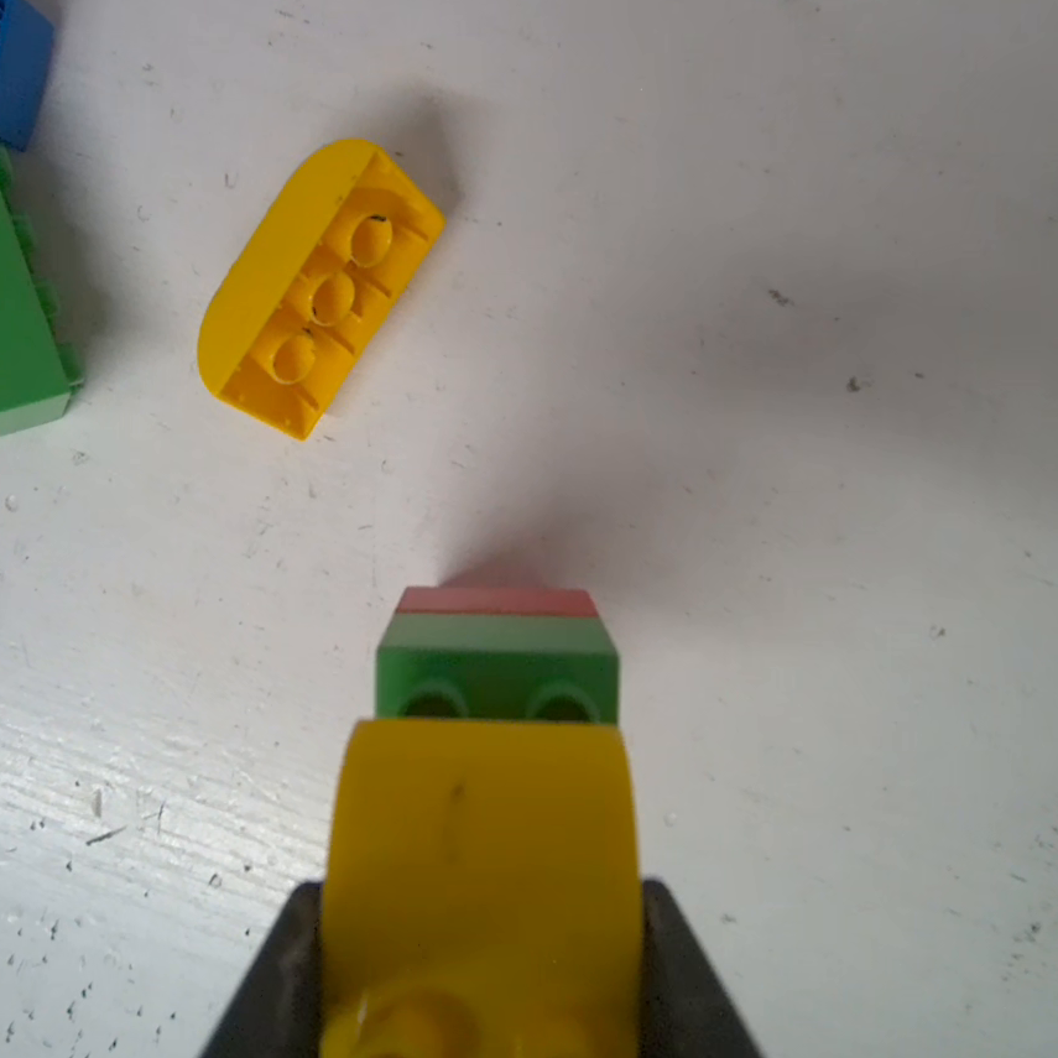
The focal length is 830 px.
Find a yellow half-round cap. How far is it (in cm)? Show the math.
Pixel: (480, 850)
Edges: (322, 959), (641, 959)
Apparent size = 641 - 322 = 319 px
True size ≈ 3.1 cm
Depth = focal length · true size / apparent size = 830 · 3.1 / 319 = 8.1 cm
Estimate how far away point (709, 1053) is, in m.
0.069
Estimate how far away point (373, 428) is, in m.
0.220
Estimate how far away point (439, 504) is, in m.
0.221
